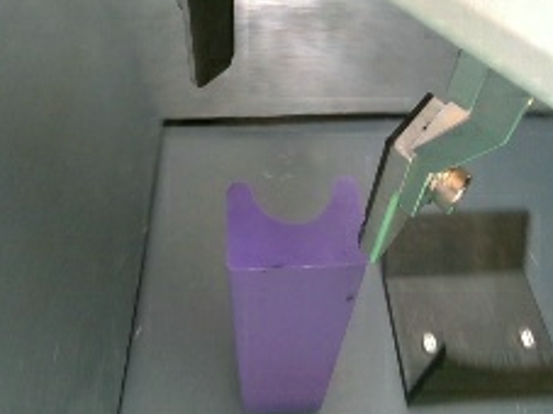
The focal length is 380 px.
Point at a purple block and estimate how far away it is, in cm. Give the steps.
Position in the image: (295, 286)
Edge pixels: (231, 298), (355, 293)
Size in the image = √((355 - 231)² + (298 - 293)²) = 124 px
Physical size ≈ 5.5 cm
Depth = focal length · physical size / size in the image = 380 · 5.5 / 124 = 16.9 cm
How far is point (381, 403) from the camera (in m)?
0.276
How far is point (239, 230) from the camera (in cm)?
16.3
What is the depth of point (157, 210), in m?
0.355
